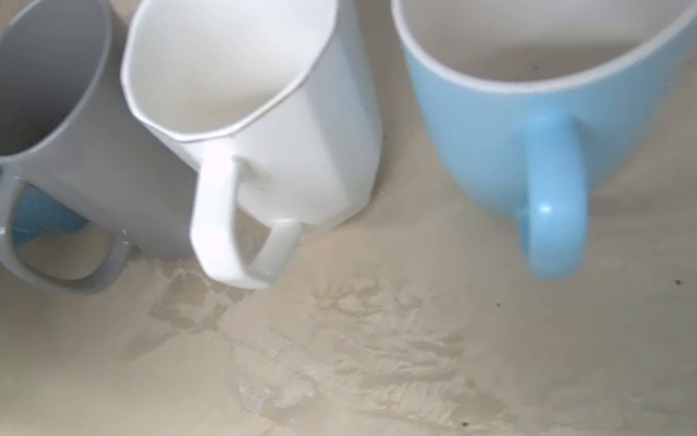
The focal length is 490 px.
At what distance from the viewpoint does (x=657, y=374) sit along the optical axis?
0.201m

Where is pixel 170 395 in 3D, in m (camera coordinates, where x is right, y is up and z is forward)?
(-0.096, -0.089, 0.246)

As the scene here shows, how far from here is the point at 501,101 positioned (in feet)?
0.481

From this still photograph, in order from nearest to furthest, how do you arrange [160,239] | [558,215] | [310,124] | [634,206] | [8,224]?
1. [558,215]
2. [310,124]
3. [8,224]
4. [634,206]
5. [160,239]

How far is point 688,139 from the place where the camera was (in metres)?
0.234

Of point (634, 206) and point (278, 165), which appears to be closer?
point (278, 165)

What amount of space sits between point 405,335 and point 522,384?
50 mm

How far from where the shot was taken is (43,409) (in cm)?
26.3

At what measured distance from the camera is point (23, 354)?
283 millimetres

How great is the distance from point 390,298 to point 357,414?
53 millimetres

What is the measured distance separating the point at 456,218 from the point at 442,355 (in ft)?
0.201

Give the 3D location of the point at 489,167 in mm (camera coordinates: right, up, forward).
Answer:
(45, 14, 181)

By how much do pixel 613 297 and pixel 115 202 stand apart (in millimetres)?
213

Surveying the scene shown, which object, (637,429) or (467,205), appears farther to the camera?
(467,205)

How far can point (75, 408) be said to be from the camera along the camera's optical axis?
0.846ft

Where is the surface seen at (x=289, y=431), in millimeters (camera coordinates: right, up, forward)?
(-28, -95, 223)

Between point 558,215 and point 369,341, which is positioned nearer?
point 558,215

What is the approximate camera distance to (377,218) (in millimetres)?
256

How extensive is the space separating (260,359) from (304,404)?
0.105 feet

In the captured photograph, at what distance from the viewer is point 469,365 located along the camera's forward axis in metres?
0.217

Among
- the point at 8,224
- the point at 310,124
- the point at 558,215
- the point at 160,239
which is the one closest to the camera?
the point at 558,215

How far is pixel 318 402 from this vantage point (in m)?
0.226

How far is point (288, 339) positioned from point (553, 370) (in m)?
0.116
